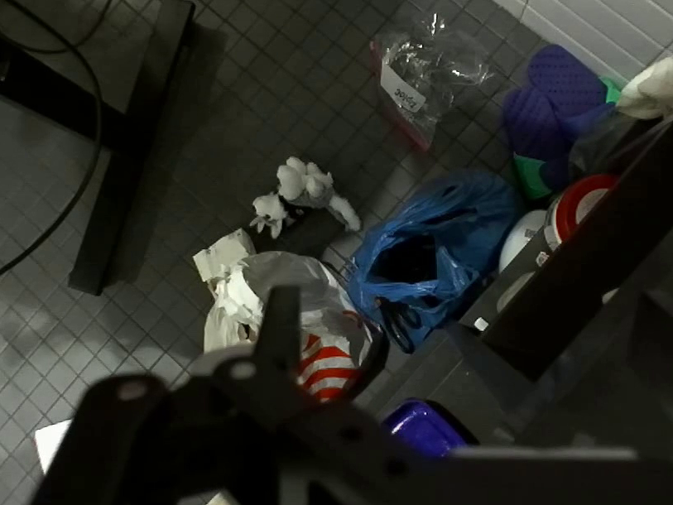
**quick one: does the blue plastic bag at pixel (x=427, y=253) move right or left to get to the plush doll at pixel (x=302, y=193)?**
left

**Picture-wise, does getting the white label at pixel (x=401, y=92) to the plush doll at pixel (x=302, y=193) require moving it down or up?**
down

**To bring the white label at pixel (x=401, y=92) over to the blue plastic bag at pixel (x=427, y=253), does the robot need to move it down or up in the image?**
down

